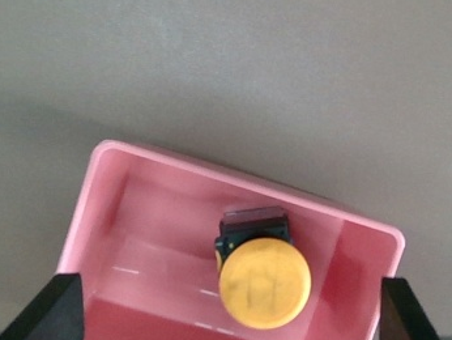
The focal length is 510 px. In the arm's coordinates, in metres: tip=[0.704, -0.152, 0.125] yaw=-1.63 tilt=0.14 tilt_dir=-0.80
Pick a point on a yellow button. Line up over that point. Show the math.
Yellow button: at (264, 283)
Going straight down, the gripper lands at: (229, 221)
Offset right in the picture ≈ 0.013 m
Offset up in the picture ≈ -0.015 m
Picture right, in the arm's axes = (cos(yaw), sin(yaw)) = (cos(-1.63), sin(-1.63)) = (-0.059, -0.998)
Picture up, in the arm's axes = (-sin(yaw), cos(yaw)) = (0.998, -0.059)
Move = offset right × picture right + offset up × picture up = 0.013 × (-0.059, -0.998) + (-0.015) × (0.998, -0.059) = (-0.016, -0.012) m
Target = tip + move = (0.704, -0.152) + (-0.016, -0.012) = (0.688, -0.164) m
Length of the move = √((-0.016)² + (-0.012)²) = 0.02000 m
Lined up already (within 0.02 m)? 0.02000 ≥ 0.02, so no
